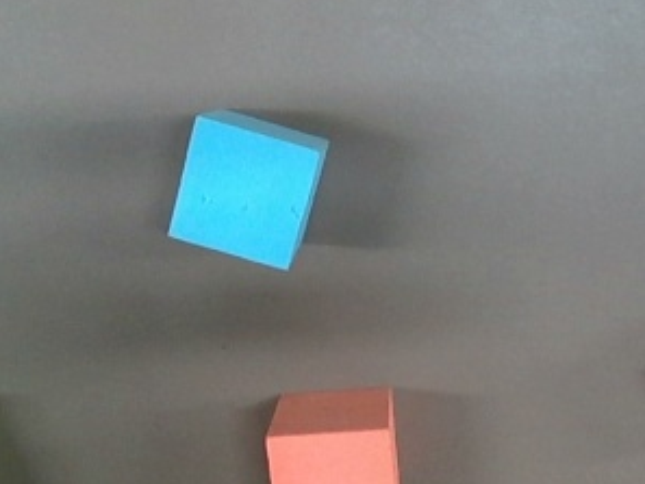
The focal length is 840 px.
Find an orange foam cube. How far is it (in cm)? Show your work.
Pixel: (331, 463)
Edges: (269, 471), (399, 462)
Span in pixels = √((399 − 269)² + (471 − 462)²) = 130 px
Real span ≈ 6.5 cm
Distance = focal length × real span ÷ span in pixels = 840 × 6.5 ÷ 130 = 42.0 cm
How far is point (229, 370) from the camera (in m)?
0.47
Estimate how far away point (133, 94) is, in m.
0.44
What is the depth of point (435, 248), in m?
0.45
